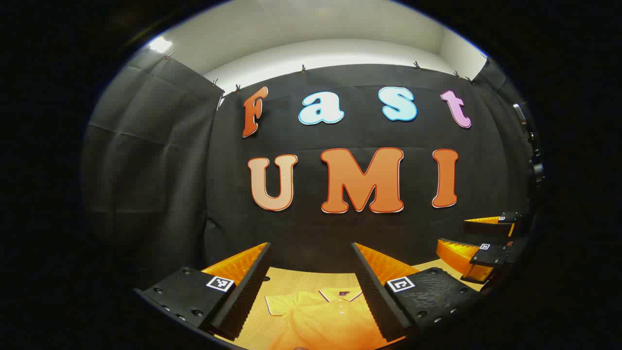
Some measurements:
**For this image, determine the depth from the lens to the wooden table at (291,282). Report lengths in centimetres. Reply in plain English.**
It's about 56.4 centimetres away.

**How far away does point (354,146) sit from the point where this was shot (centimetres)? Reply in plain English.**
Its depth is about 68.3 centimetres.

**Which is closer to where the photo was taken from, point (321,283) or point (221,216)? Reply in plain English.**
That's point (321,283).

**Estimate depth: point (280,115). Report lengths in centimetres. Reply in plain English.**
Its depth is about 78.9 centimetres.

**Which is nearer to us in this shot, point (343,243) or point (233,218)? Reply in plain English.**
Should be point (343,243).

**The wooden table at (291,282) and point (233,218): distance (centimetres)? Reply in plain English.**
~51.1 centimetres

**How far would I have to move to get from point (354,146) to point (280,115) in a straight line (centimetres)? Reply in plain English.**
Straight line: 45.3 centimetres.

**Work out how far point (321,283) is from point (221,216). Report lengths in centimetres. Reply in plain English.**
Close to 70.8 centimetres.

